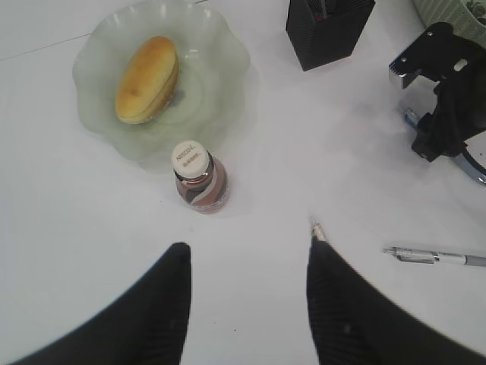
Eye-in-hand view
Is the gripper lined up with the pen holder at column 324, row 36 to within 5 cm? Nope
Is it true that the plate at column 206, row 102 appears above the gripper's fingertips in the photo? Yep
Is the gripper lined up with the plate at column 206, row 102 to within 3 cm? Nope
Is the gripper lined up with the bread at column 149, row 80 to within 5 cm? Nope
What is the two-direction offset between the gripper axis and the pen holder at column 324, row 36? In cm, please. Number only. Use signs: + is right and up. 9.2, 6.1
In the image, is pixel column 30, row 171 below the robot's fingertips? Nope
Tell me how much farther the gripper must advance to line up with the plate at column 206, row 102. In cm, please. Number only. 40.6
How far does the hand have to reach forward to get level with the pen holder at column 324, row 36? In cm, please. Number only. 37.7
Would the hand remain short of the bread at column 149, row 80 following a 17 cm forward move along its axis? Yep
